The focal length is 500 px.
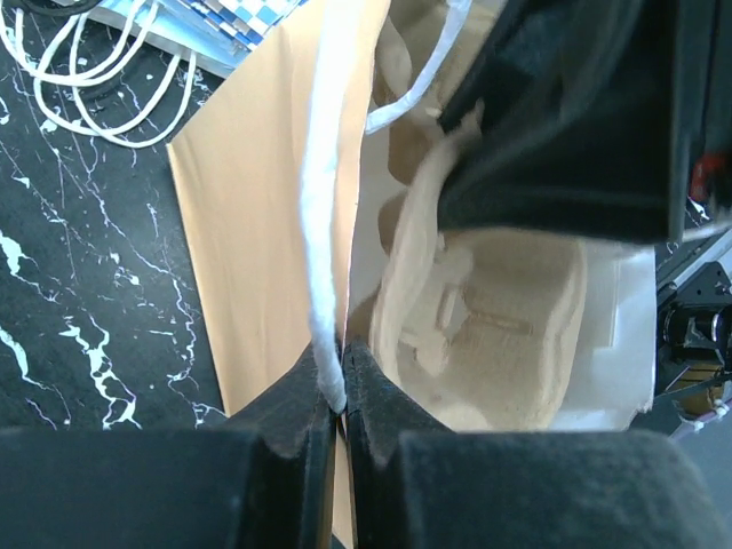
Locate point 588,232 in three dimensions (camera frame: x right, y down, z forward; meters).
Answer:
(0.068, -0.013, 0.155)

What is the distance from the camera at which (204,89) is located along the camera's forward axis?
400mm

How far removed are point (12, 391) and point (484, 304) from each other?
0.33 meters

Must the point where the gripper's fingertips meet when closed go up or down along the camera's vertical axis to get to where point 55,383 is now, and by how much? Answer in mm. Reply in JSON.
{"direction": "down", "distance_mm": 60}

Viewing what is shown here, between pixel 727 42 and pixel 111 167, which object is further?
pixel 111 167

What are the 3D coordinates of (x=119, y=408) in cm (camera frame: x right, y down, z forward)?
(-18.3, 10.0, 35.8)

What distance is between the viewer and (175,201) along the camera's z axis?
0.39 metres

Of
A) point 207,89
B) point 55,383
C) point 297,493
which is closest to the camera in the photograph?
point 297,493

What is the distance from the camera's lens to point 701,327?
0.50 metres

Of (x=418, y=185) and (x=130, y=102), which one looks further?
(x=130, y=102)

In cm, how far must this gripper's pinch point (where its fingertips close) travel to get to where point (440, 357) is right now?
7.0

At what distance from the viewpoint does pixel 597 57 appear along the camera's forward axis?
0.317 feet

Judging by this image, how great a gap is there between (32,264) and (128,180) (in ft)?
0.30

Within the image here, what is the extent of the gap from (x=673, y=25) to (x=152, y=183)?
0.36 meters

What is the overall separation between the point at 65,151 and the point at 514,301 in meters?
0.34

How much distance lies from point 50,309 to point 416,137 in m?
0.31

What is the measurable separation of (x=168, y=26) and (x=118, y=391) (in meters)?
0.28

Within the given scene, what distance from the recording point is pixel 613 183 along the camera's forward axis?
140mm

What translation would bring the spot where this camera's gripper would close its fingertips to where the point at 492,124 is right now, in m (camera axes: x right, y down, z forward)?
(0.051, -0.070, 0.020)

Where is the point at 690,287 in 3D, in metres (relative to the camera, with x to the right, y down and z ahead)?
(0.360, 0.015, 0.558)

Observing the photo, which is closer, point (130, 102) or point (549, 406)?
point (549, 406)

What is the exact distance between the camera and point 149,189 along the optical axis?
0.38m

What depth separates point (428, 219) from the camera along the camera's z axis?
0.15 m

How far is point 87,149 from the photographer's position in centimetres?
36.6

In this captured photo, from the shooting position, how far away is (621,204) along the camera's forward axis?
146 mm

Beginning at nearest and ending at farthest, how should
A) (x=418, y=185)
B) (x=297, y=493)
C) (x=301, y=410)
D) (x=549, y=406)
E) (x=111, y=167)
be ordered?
(x=297, y=493) < (x=301, y=410) < (x=418, y=185) < (x=549, y=406) < (x=111, y=167)

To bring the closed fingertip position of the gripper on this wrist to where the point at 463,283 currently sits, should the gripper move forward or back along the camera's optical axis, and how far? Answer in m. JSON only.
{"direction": "forward", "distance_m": 0.062}
